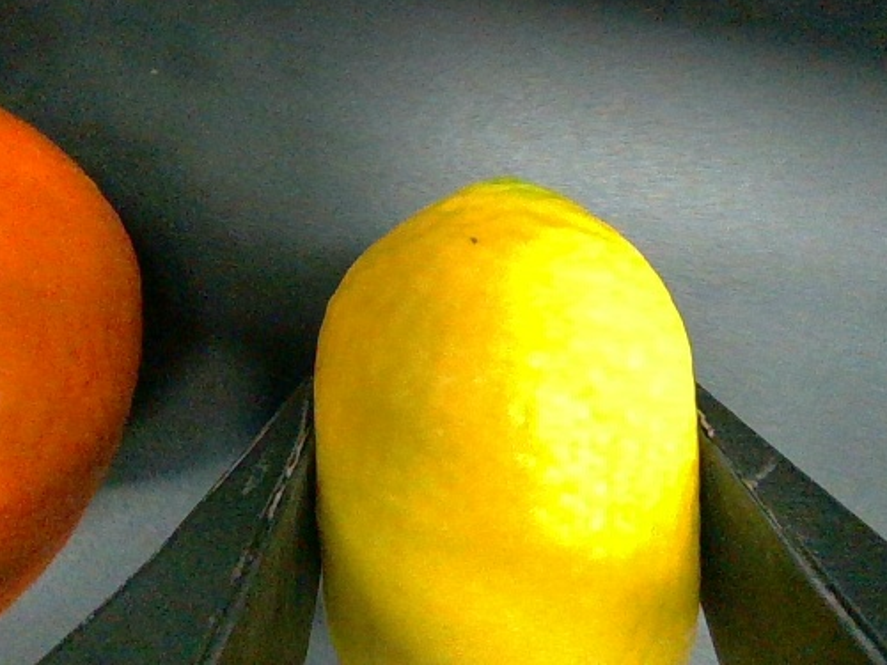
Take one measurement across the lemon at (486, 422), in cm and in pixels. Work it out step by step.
Physical span ≈ 4.2 cm
Edge pixels: (316, 422), (694, 422)
Apparent span = 694 - 316 = 378 px
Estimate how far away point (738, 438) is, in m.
0.082
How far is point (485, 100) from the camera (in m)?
0.135
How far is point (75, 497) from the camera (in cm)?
8.6
